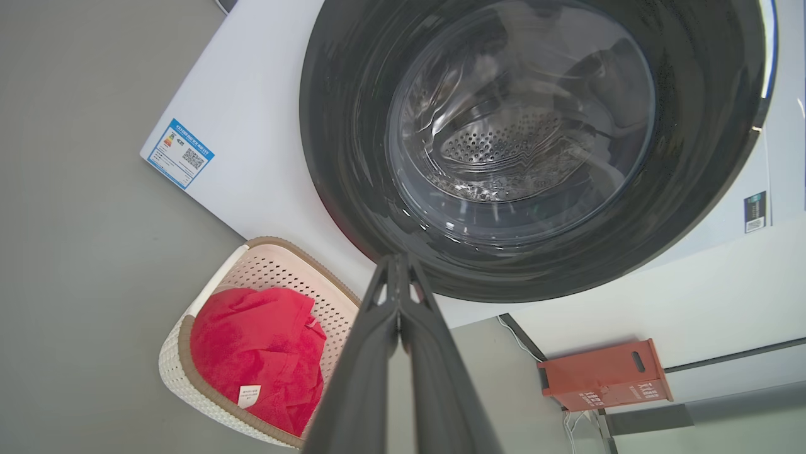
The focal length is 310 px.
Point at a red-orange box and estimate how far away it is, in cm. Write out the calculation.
Location: (608, 377)
Edge pixels: (544, 394), (662, 369)
Size in the image = √((662 - 544)² + (394 - 369)²) = 121 px
Physical size ≈ 47.6 cm
Distance = focal length · physical size / size in the image = 310 · 47.6 / 121 = 122.0 cm
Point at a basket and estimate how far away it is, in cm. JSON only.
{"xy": [267, 263], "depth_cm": 49.3}
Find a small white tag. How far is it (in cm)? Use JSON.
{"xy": [250, 391], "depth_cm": 40.0}
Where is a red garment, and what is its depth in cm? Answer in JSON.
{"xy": [259, 336], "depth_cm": 43.6}
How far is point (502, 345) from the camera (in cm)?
123.3
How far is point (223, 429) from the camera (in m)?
0.42
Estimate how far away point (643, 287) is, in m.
1.06
